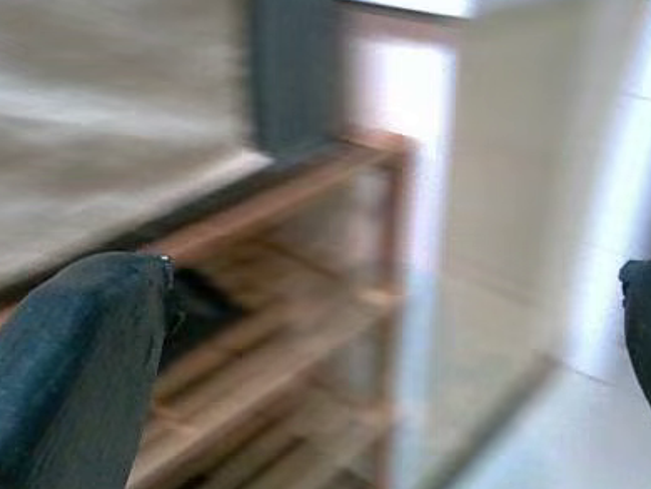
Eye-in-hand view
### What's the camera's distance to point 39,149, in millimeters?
411 millimeters.

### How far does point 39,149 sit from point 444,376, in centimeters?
60.7 centimeters.

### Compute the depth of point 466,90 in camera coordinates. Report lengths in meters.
0.669 meters.

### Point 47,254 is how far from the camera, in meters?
0.438 meters.

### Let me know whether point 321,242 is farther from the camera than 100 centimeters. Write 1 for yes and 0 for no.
0

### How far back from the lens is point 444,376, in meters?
0.871 meters.

